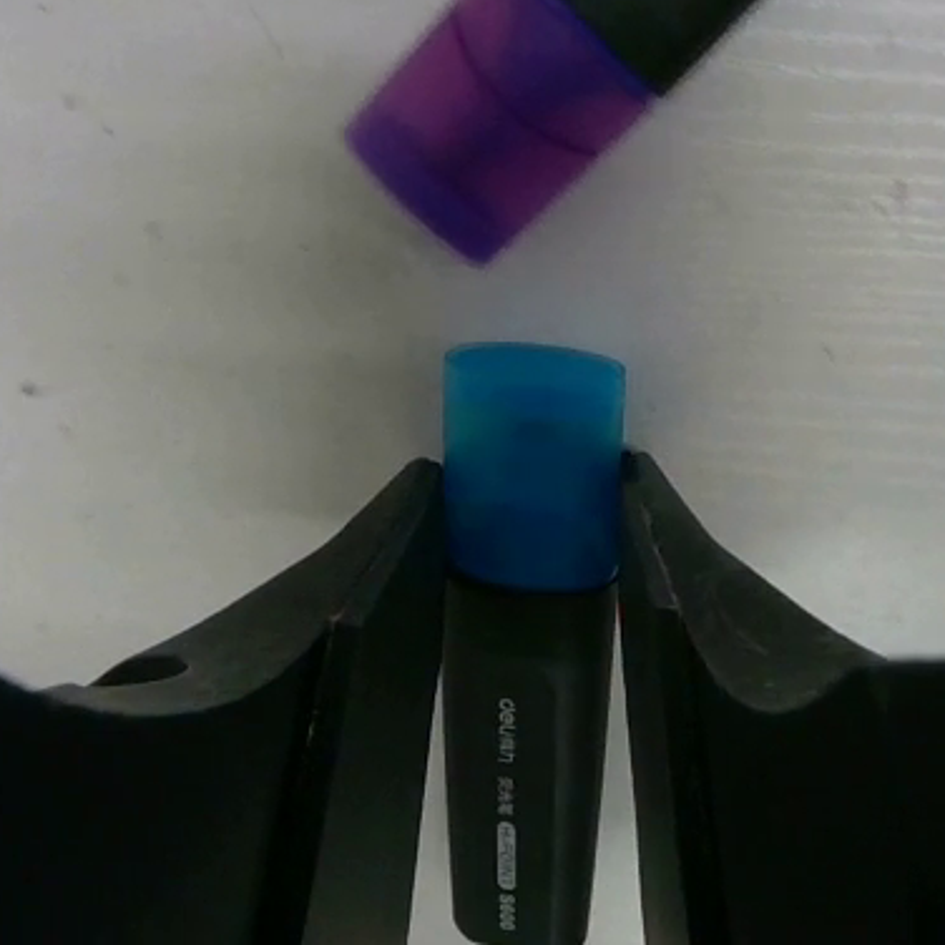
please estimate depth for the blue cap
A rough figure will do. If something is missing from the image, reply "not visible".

13 cm

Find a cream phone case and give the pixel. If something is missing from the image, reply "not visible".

not visible

